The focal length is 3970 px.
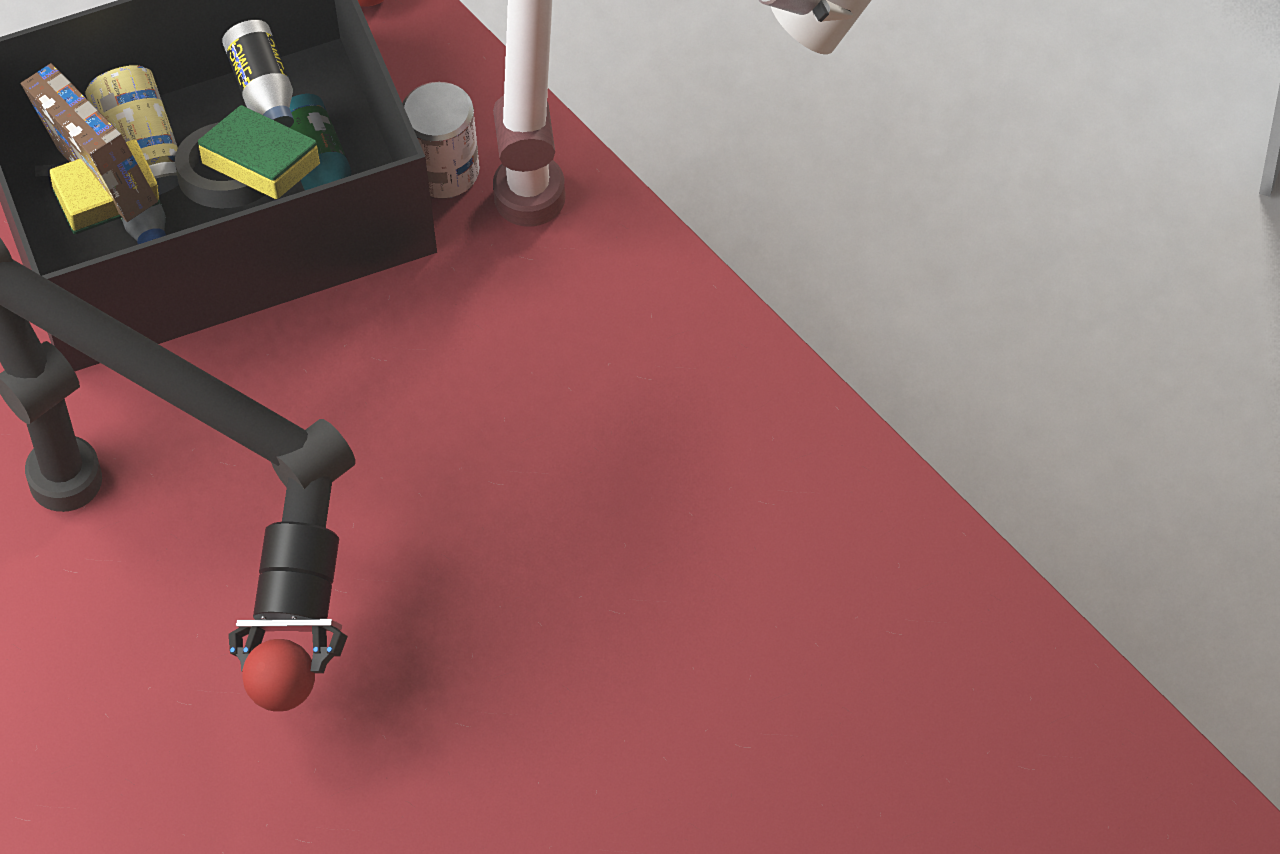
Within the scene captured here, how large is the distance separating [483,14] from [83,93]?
3.197 ft

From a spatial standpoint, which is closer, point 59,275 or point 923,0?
point 59,275

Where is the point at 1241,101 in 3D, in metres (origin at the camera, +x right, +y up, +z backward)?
(0.743, 0.402, -4.900)

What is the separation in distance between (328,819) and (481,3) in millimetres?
1569

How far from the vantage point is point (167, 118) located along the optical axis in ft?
13.23

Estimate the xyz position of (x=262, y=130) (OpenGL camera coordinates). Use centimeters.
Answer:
(-37.7, 29.6, -396.2)

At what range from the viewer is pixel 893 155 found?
15.980 feet

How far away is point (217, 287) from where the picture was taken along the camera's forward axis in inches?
156.22

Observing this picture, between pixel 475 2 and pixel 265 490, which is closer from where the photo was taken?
pixel 265 490

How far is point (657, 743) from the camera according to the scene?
376.2 cm

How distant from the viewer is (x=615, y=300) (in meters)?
4.02

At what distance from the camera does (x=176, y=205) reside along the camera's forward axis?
409.6 cm

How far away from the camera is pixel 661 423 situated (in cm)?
394.7

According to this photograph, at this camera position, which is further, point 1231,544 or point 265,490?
point 1231,544

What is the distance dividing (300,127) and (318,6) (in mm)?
147

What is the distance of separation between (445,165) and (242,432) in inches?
17.53

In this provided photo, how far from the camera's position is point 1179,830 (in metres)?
3.70
